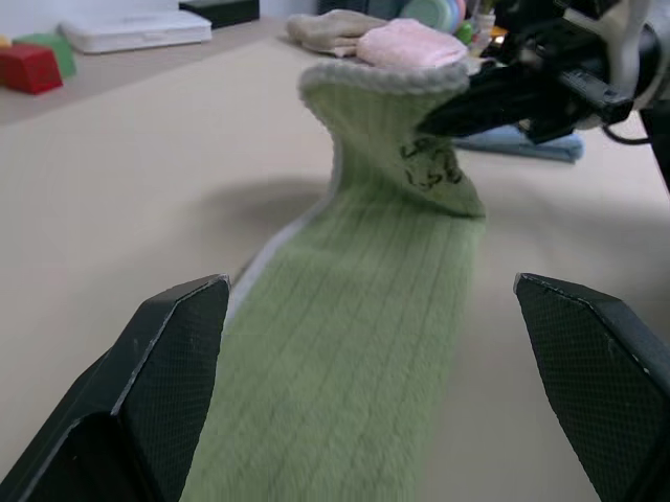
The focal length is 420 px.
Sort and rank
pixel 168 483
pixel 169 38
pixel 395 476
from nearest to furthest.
1. pixel 168 483
2. pixel 395 476
3. pixel 169 38

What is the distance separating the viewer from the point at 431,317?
22.7 centimetres

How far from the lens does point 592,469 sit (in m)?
0.072

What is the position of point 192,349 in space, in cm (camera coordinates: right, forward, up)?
(-2.7, 7.8, -1.9)

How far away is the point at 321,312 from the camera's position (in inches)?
8.59

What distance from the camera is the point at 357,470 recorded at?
159 mm

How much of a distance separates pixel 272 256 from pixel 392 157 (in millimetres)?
108

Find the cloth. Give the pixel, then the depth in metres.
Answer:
(356, 344), 0.205 metres

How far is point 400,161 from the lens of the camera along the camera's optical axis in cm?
28.1

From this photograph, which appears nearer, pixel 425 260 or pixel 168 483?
pixel 168 483

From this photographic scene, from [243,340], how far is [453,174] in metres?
0.180

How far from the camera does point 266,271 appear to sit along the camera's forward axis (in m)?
0.238

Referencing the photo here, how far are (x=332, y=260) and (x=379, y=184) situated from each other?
0.291 ft

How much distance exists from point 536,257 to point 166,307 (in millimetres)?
274

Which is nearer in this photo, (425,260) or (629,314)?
(629,314)

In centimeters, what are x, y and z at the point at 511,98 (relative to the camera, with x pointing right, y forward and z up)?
(10.1, 23.2, 8.8)

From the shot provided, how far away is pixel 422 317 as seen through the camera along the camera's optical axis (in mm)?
225

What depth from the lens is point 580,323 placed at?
0.247 ft
